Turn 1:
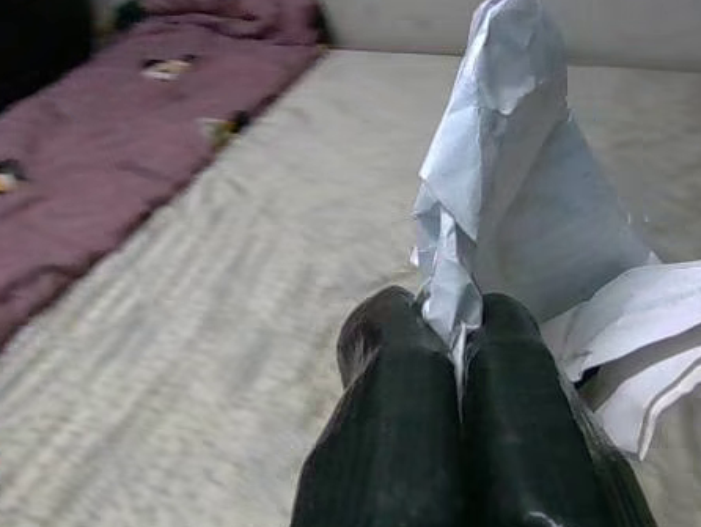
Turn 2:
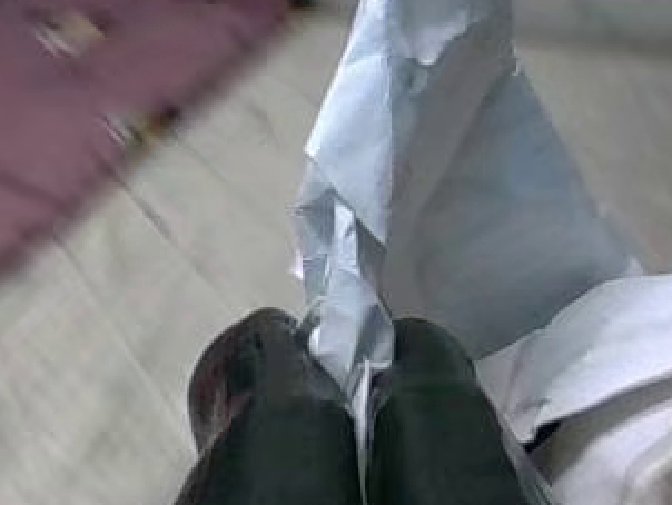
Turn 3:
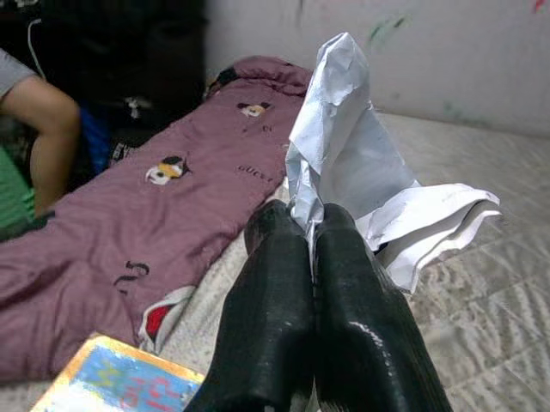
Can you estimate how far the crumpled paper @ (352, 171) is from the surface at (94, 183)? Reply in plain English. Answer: Straight line: 818mm.
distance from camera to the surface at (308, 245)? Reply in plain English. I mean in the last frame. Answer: Looks like 77mm.
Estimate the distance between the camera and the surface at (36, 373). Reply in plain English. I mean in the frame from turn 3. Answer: Approximately 444mm.
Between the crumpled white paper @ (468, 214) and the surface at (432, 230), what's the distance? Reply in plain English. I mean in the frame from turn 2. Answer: Around 7mm, point to point.
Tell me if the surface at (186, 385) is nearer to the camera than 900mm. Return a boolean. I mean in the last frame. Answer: True
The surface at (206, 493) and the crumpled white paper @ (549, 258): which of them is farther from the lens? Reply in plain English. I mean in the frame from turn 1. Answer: It would be the surface at (206, 493).
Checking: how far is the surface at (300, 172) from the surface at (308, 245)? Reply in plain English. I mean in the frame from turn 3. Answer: Just about 24mm.
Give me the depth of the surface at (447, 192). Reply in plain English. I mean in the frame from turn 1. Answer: The depth is 91mm.
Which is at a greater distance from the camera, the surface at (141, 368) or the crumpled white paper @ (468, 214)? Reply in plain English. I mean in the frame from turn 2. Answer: The surface at (141, 368) sits farther back.
